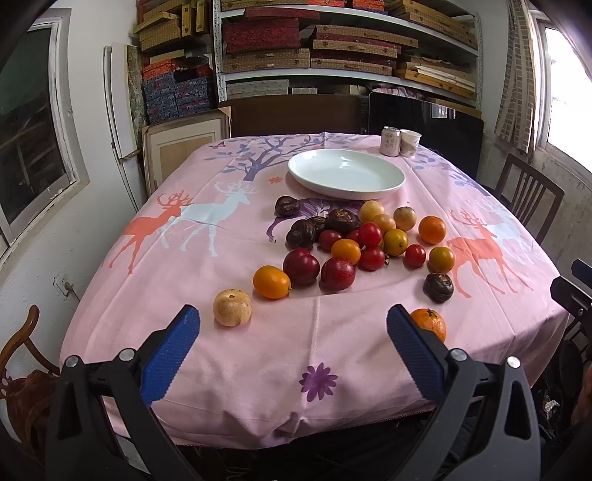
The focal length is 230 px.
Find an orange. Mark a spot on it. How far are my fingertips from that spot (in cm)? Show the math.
Where the fingertips would meet: at (292, 303), depth ≈ 13.1 cm
Orange: at (271, 282), depth ≈ 23.3 cm
Forward = object depth - fingertip depth = 23.3 - 13.1 = 10.2 cm
Right of the fingertips ≈ -2.2 cm
Down from the fingertips ≈ 0.5 cm
Total distance = √(forward² + right² + down²) = √(10.2² + (-2.2)² + 0.5²) = 10.4 cm
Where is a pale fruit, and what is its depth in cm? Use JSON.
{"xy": [232, 308], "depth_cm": 20.4}
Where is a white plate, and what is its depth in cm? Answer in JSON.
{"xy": [346, 173], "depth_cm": 50.4}
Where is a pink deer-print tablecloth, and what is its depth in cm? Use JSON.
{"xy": [222, 237], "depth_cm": 32.9}
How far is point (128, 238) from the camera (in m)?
0.321
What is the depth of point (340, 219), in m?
0.297
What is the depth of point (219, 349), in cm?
19.1
